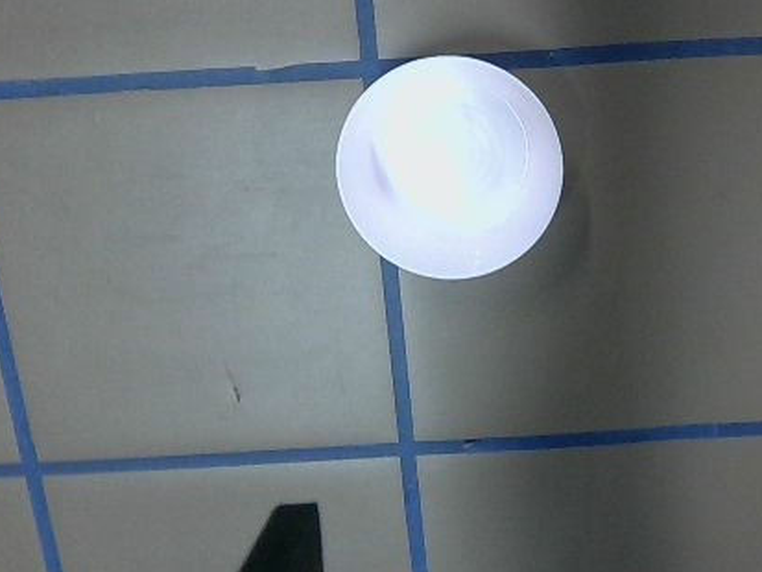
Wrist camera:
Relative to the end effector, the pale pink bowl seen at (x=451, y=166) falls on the left.
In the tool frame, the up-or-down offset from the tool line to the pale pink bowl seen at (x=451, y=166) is 4.4 centimetres up.
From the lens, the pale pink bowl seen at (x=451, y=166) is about 49.4 centimetres away.
